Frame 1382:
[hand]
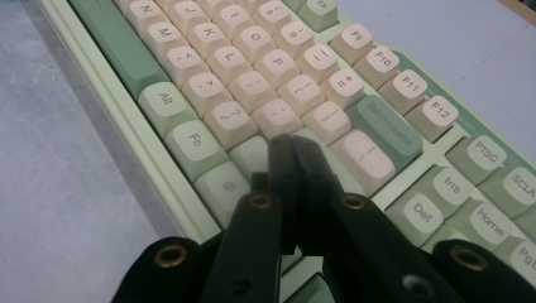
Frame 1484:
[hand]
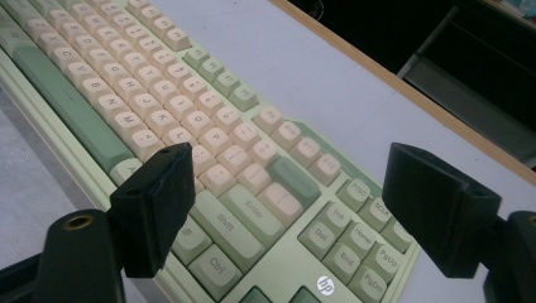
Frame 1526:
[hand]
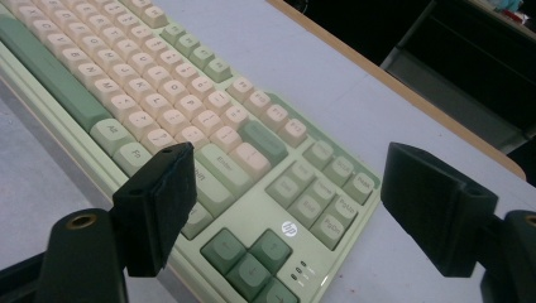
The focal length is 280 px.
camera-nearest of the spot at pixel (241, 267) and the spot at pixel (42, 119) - The spot at pixel (241, 267).
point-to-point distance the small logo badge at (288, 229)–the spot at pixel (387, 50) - 165.0 cm.
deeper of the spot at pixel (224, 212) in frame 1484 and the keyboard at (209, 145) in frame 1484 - The keyboard at (209, 145) in frame 1484.
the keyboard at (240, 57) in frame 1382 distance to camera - 13.3 cm.
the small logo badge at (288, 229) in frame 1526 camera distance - 17.1 cm.
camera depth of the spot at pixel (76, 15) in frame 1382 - 13.7 cm.
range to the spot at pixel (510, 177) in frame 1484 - 34.2 cm.
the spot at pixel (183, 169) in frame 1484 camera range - 9.0 cm.
